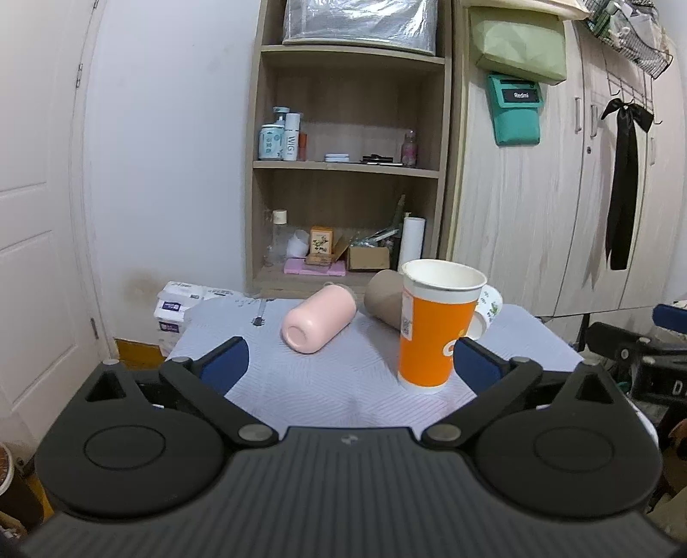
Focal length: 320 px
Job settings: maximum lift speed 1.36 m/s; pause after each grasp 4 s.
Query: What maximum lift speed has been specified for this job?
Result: The specified maximum lift speed is 1.36 m/s.
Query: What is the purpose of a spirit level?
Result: A spirit level is used to check whether a surface is horizontal or vertical.
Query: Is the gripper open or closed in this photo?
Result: The gripper is open, with its two fingers spread apart.
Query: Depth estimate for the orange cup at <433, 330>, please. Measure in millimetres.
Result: about 291 mm
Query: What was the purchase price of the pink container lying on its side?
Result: The photo cannot show its price.
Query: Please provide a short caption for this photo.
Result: Gripper facing cups on a covered table
